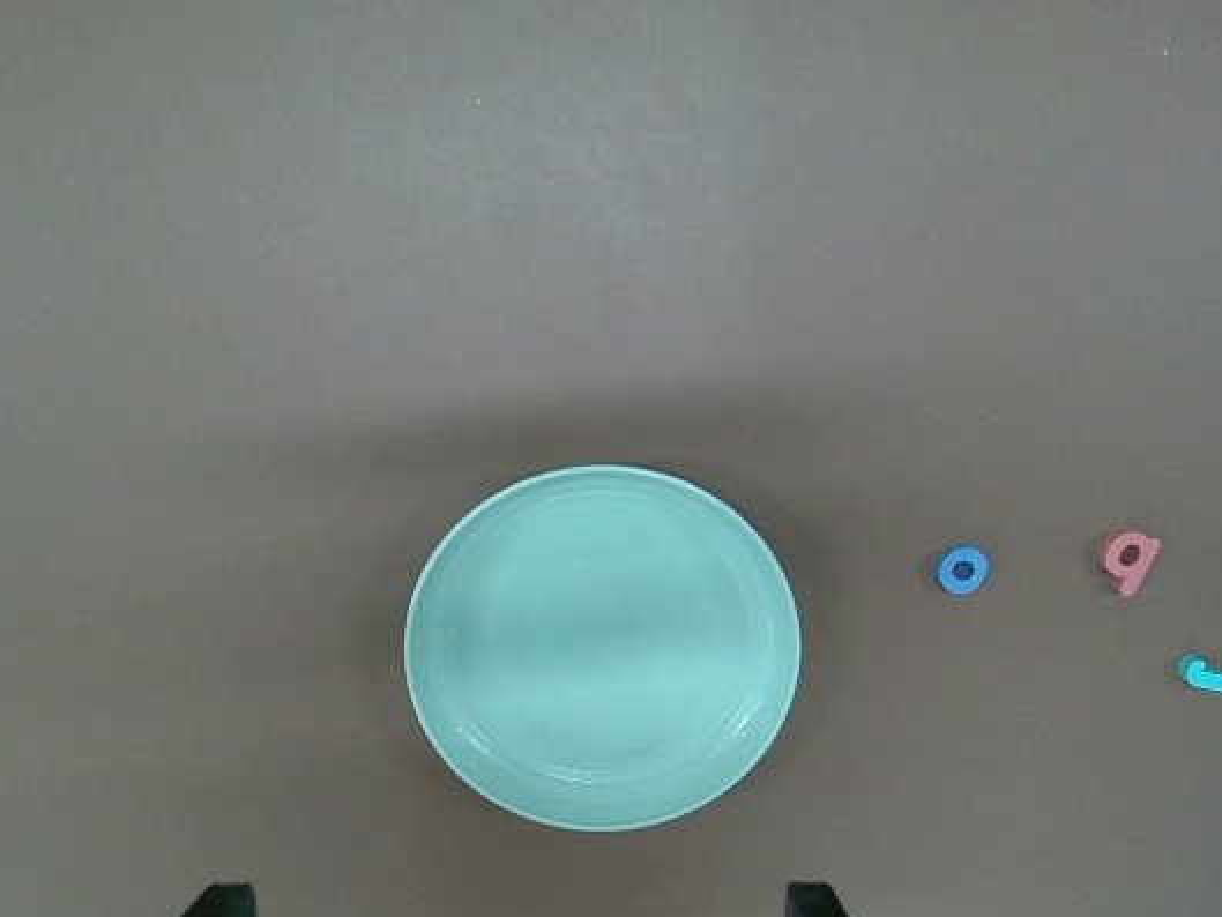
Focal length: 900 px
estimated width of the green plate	20 cm.
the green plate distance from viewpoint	47 cm.
